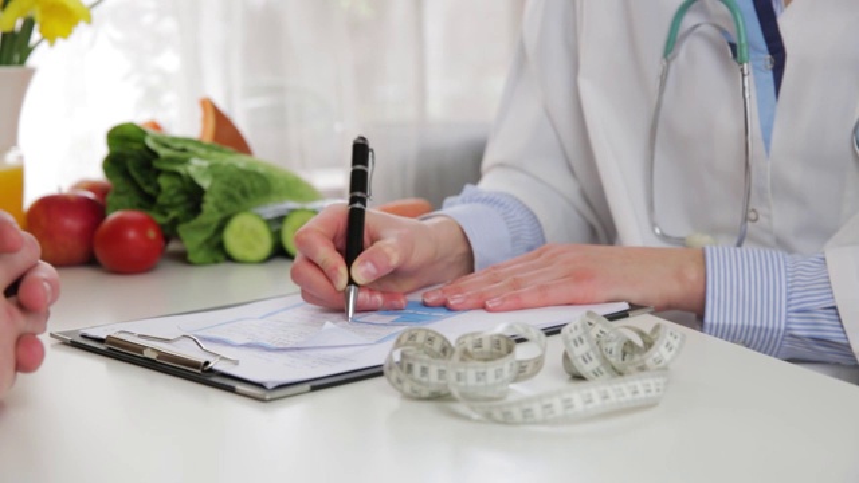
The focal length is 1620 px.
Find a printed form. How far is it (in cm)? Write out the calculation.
Pixel: (317, 334)
Opposite edges: (83, 334), (627, 306)
Span in pixels = √((627 − 83)² + (334 − 306)²) = 545 px
True span ≈ 30.3 cm
Depth = focal length × true span / span in pixels = 1620 × 30.3 / 545 = 90.1 cm
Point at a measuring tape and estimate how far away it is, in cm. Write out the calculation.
Pixel: (498, 368)
Opposite edges: (385, 370), (670, 362)
Span in pixels = √((670 − 385)² + (370 − 362)²) = 285 px
True span ≈ 14.0 cm
Depth = focal length × true span / span in pixels = 1620 × 14.0 / 285 = 79.6 cm
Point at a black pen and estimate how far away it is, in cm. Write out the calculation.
Pixel: (357, 212)
Opposite edges: (349, 321), (363, 136)
Span in pixels = √((363 − 349)² + (321 − 136)²) = 186 px
True span ≈ 11.6 cm
Depth = focal length × true span / span in pixels = 1620 × 11.6 / 186 = 101.0 cm
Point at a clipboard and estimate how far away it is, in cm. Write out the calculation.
Pixel: (275, 362)
Opposite edges: (54, 338), (630, 314)
Span in pixels = √((630 − 54)² + (338 − 314)²) = 576 px
True span ≈ 30.8 cm
Depth = focal length × true span / span in pixels = 1620 × 30.8 / 576 = 86.6 cm
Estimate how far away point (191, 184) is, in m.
1.260
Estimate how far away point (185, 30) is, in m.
1.710
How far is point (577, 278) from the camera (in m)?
0.983
